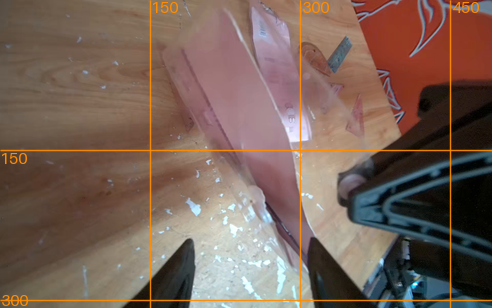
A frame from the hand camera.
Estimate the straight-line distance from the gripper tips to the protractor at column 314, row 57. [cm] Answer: About 38.5 cm
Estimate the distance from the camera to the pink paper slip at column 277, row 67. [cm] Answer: About 29.1 cm
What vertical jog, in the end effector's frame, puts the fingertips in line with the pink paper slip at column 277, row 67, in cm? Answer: Up by 7.2 cm
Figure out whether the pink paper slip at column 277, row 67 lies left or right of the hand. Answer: Right
